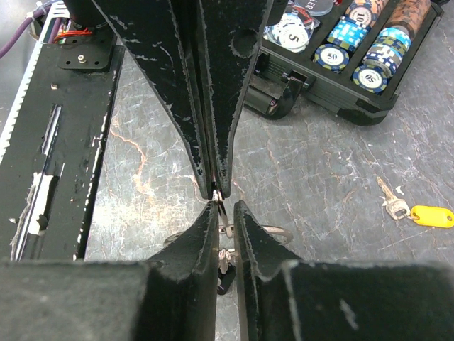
Question: Vector, fingertips to the loose-looking silver key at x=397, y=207, camera axes x right, y down, z forward, millimetres.
Answer: (190, 24, 193)

Question: How would the fingertips need to move, in millimetres along the camera axes x right, y down, z forward, to reach the yellow tag? Give x, y, z.
Answer: (229, 33, 184)

